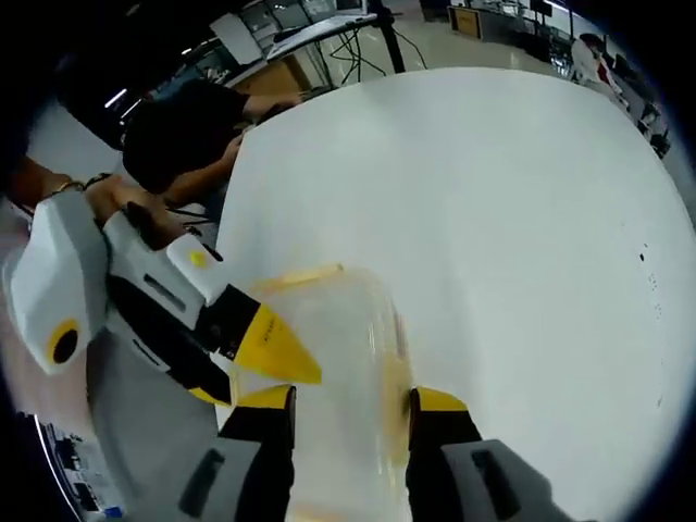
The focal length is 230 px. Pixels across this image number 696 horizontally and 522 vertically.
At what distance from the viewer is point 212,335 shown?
0.083 meters

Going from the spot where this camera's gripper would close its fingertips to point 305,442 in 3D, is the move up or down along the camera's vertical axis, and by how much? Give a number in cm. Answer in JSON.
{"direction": "down", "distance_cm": 10.6}

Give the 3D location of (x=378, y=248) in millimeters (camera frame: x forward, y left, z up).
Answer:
(221, -29, 27)

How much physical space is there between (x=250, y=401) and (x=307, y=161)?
311 millimetres

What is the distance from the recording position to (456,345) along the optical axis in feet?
0.561

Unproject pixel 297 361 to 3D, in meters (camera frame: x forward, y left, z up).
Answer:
(0.104, 0.025, -0.041)

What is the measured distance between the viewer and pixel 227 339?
8.6cm

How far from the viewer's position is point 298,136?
33.5 centimetres

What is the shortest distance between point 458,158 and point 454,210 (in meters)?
0.080

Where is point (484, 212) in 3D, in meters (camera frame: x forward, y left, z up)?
(0.196, -0.136, 0.064)

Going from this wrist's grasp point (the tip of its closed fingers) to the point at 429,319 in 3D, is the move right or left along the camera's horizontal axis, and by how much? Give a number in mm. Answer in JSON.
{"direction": "right", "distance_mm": 57}

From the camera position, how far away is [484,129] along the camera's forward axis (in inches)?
8.88

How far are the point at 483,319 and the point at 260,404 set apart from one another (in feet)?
0.578

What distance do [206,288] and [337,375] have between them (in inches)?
5.77

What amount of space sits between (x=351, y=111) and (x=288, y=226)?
0.780ft

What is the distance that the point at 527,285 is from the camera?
0.162m

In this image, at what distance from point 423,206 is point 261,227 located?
203 mm

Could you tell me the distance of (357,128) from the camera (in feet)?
0.962

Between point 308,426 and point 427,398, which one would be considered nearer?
point 427,398

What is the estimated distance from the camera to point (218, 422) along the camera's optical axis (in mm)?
208

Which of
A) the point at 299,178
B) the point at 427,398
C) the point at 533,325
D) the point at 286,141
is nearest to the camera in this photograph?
the point at 427,398

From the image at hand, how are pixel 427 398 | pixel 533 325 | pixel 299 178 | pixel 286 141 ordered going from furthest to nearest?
1. pixel 286 141
2. pixel 299 178
3. pixel 533 325
4. pixel 427 398

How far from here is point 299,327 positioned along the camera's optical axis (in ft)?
0.707

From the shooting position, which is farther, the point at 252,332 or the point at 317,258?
the point at 317,258

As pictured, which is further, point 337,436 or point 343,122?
point 343,122

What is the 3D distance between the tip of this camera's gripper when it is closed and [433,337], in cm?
7.9

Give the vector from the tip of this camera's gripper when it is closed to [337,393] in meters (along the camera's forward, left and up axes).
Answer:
(0.057, 0.022, -0.048)
